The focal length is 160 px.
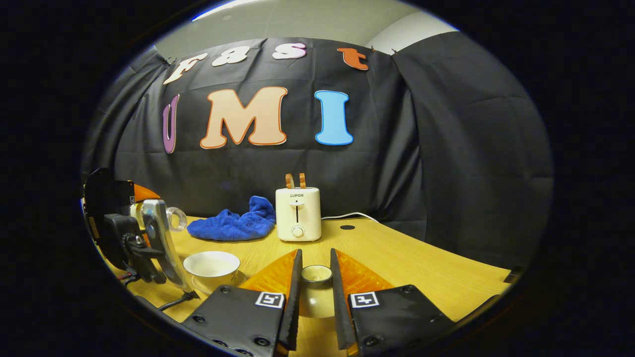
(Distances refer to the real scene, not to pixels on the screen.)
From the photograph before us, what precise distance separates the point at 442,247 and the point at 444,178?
0.369m

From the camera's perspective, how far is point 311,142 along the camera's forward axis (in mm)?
651

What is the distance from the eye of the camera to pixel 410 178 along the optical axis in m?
0.670

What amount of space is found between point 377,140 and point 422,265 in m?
0.609

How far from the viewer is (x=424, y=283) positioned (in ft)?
0.554

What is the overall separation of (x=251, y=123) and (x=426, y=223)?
0.963m

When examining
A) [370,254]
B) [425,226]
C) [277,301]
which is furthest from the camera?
[425,226]

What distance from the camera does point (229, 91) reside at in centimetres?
55.0

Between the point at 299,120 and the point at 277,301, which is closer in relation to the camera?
the point at 277,301

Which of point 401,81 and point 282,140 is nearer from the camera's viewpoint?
point 282,140

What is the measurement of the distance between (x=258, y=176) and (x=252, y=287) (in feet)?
2.001

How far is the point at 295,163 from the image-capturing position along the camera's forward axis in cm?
65.3

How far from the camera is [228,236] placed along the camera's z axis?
386 millimetres

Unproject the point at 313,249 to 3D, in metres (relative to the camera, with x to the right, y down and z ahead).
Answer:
(-0.013, 0.200, 0.384)

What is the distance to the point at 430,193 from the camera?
611mm

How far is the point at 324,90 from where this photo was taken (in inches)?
25.70

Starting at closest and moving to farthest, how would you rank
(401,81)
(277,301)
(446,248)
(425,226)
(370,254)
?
(277,301) < (370,254) < (446,248) < (425,226) < (401,81)

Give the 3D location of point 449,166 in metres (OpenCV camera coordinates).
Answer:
(0.562, -0.077, 0.515)

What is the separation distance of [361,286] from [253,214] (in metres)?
0.570

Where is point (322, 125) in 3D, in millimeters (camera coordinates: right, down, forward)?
(18, -284, 653)

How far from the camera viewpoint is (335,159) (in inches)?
26.33

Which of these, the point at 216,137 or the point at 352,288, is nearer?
the point at 352,288

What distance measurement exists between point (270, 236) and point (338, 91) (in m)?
0.779
